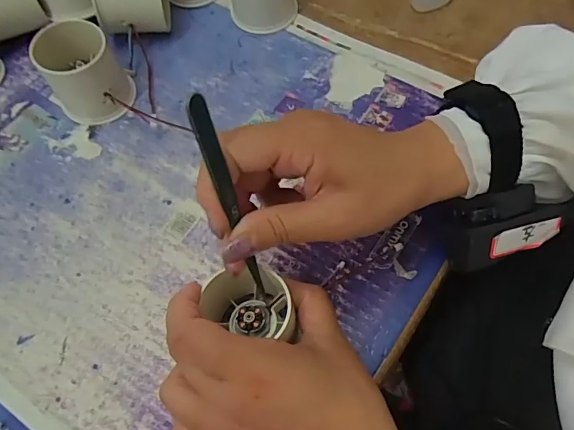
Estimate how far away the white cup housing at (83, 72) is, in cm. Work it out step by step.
Edge pixels: (51, 23), (113, 121)
True span ~ 8.6 cm
Span in the image = sqrt((113 - 51)**2 + (121 - 23)**2) = 116 px
Focal length ~ 450 px
Distance from the camera = focal length * true span / span in the image = 450 * 8.6 / 116 = 33.4 cm
